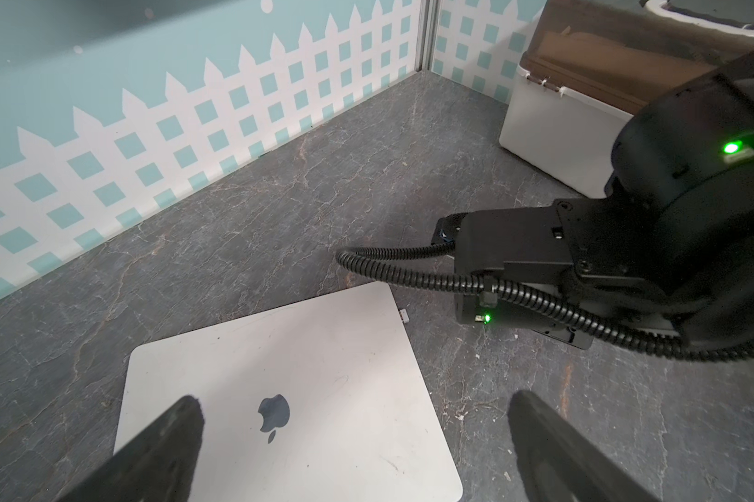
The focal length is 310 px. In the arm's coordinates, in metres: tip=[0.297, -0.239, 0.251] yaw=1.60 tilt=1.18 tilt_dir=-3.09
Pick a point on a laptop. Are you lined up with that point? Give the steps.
Laptop: pixel (314, 353)
Where the gripper would land if lowered straight down: (367, 483)
Error right in the picture ≈ -0.056 m
Error up in the picture ≈ 0.111 m
Picture right, in the arm's axes = (cos(yaw), sin(yaw)) = (cos(1.60), sin(1.60)) = (-0.029, 1.000)
Picture up, in the arm's axes = (-sin(yaw), cos(yaw)) = (-1.000, -0.029)
Move = error right × picture right + error up × picture up = -0.056 × (-0.029, 1.000) + 0.111 × (-1.000, -0.029) = (-0.109, -0.059) m
Target = tip + move = (0.297, -0.239) + (-0.109, -0.059) = (0.188, -0.298) m
Length of the move = √((-0.109)² + (-0.059)²) = 0.124 m
Lined up (within 0.02 m)? 0.124 ≥ 0.02, so no
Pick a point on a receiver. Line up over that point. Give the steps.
Receiver: pixel (405, 314)
Where the gripper would land if lowered straight down: (367, 483)
Error right in the picture ≈ 0.050 m
Error up in the picture ≈ 0.153 m
Picture right, in the arm's axes = (cos(yaw), sin(yaw)) = (cos(1.60), sin(1.60)) = (-0.029, 1.000)
Picture up, in the arm's axes = (-sin(yaw), cos(yaw)) = (-1.000, -0.029)
Move = error right × picture right + error up × picture up = 0.050 × (-0.029, 1.000) + 0.153 × (-1.000, -0.029) = (-0.154, 0.046) m
Target = tip + move = (0.297, -0.239) + (-0.154, 0.046) = (0.143, -0.193) m
Length of the move = √((-0.154)² + 0.046²) = 0.161 m
Lined up to begin with (within 0.02 m)? 0.161 ≥ 0.02, so no
